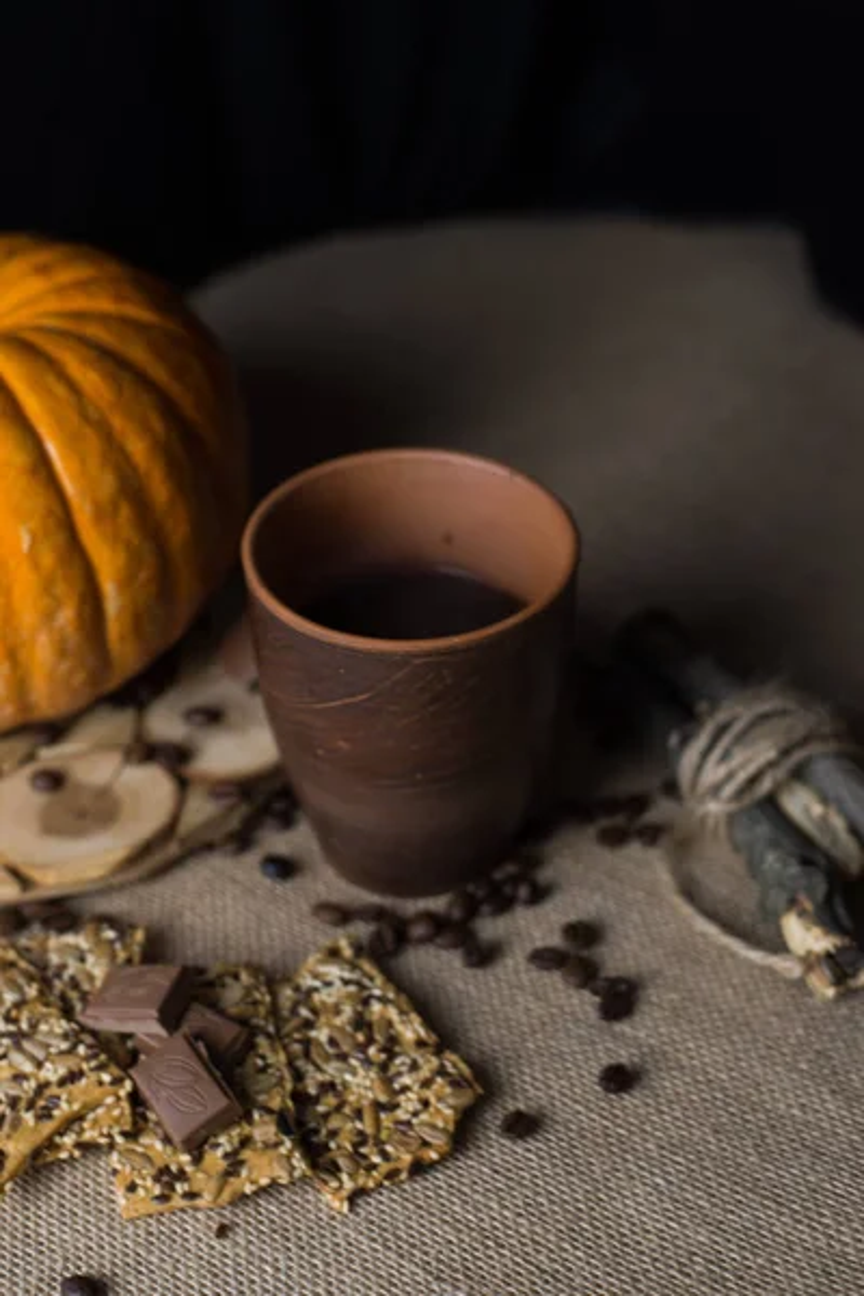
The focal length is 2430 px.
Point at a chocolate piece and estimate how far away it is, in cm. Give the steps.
Location: (141, 1001)
Edges: (78, 1018), (193, 983)
Apparent span = sqrt((193 - 78)**2 + (1018 - 983)**2) = 120 px
Real span ~ 2.8 cm
Depth = focal length * real span / apparent span = 2430 * 2.8 / 120 = 56.7 cm
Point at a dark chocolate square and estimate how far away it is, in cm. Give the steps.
Location: (184, 1094)
Edges: (154, 1050), (214, 1132)
Apparent span = sqrt((214 - 154)**2 + (1132 - 1050)**2) = 102 px
Real span ~ 2.3 cm
Depth = focal length * real span / apparent span = 2430 * 2.3 / 102 = 54.8 cm
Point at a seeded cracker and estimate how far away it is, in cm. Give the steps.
Location: (366, 1076)
Edges: (325, 949), (402, 1178)
Apparent span = sqrt((402 - 325)**2 + (1178 - 949)**2) = 242 px
Real span ~ 5.6 cm
Depth = focal length * real span / apparent span = 2430 * 5.6 / 242 = 56.2 cm
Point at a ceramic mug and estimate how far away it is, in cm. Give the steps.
Location: (411, 705)
Edges: (407, 450), (420, 891)
Apparent span = sqrt((420 - 407)**2 + (891 - 450)**2) = 441 px
Real span ~ 10.8 cm
Depth = focal length * real span / apparent span = 2430 * 10.8 / 441 = 59.5 cm
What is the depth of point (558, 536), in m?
0.595
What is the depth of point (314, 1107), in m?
0.562
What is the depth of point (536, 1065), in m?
0.578
